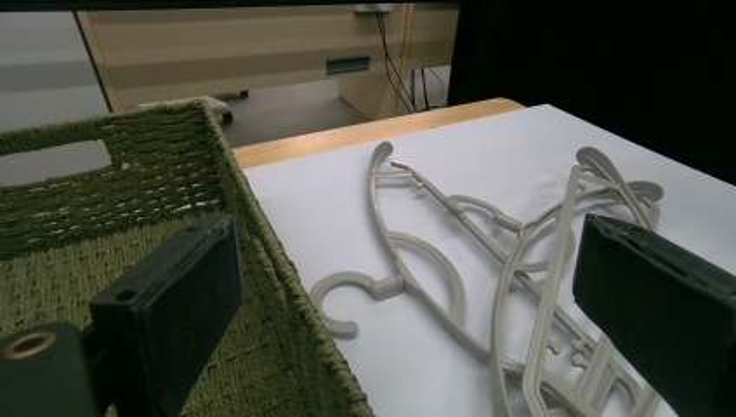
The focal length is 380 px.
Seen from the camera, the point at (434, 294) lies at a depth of 32.7 cm.
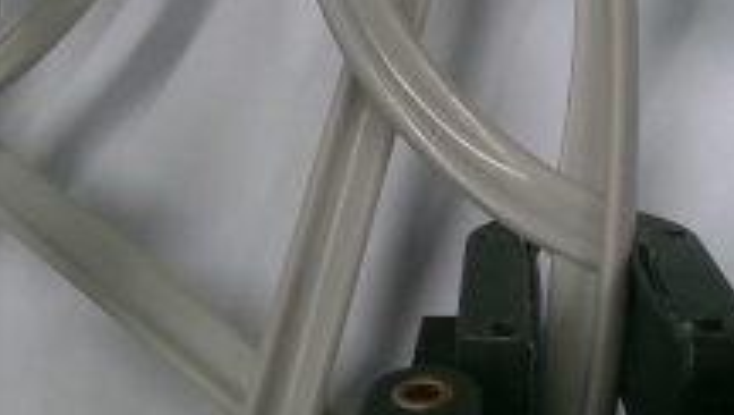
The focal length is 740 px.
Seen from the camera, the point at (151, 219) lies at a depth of 14.4 cm.
